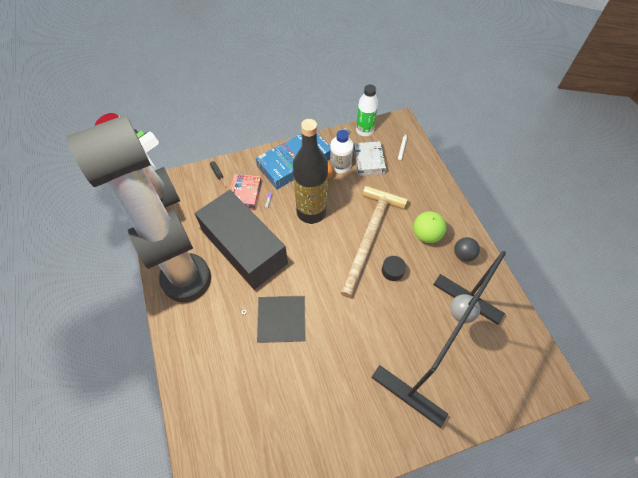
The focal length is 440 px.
**Work out how far the ball at <466, 249> is from the camera's viewpoint.**
roughly 39.1 inches

**Work out how far the box at <369, 158> is from the camera's viewpoint.**
roughly 45.5 inches

**Work out how far the bottle at <310, 177> is from the camera's viewpoint.**
roughly 36.5 inches

**Work out how far the tile at <281, 319> is from the camera's viewpoint.**
roughly 38.0 inches

